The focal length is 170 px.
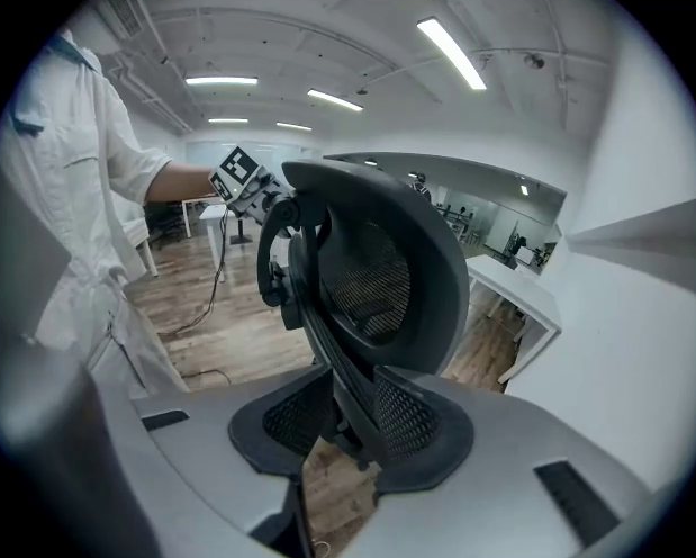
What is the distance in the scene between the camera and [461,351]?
59.64 inches

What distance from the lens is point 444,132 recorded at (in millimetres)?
2489

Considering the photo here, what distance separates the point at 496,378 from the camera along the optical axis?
1248 mm

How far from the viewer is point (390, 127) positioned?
3461 mm

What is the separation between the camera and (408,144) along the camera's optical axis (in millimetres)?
3227

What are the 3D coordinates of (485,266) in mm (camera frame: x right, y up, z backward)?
(1347, 128, -1389)

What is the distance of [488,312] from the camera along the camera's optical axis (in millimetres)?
2193

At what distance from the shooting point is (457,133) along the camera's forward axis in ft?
7.564

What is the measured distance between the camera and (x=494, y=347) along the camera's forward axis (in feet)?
5.266

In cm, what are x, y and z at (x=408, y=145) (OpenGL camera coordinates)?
(139.6, 312.6, -323.2)

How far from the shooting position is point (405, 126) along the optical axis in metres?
3.137

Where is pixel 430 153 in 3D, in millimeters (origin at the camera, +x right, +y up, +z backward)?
(1724, 2675, -2900)
